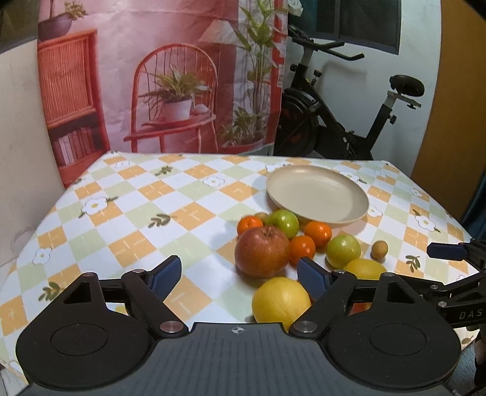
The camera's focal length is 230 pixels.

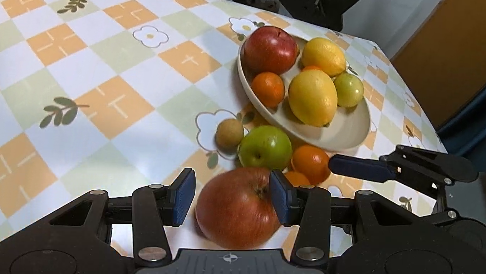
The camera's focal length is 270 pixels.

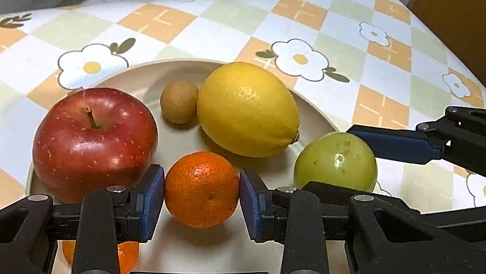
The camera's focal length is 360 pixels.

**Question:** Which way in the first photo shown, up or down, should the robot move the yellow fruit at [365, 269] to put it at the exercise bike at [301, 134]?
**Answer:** Up

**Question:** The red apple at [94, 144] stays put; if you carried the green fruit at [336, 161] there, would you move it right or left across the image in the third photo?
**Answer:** Left

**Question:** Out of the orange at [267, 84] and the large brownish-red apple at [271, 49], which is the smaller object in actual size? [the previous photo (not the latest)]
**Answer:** The orange

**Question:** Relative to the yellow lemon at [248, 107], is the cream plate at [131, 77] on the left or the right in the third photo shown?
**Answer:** Left

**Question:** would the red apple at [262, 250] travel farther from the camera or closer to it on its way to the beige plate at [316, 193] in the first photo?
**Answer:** Farther

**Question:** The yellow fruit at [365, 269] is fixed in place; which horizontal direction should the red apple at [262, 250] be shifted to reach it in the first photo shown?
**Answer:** Right

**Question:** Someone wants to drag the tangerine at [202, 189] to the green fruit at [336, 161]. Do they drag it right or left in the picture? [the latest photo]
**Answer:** Right

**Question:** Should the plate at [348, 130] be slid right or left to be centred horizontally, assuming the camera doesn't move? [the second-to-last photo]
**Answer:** Left

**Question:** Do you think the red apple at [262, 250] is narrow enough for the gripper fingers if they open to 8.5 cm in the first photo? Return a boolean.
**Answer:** True

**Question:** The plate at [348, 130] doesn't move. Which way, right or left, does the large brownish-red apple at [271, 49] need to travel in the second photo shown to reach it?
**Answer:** Right

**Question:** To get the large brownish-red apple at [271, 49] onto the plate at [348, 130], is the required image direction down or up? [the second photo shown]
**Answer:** Down

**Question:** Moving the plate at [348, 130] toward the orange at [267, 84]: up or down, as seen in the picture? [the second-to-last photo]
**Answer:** Up

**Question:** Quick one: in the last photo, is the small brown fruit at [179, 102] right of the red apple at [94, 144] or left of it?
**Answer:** Right

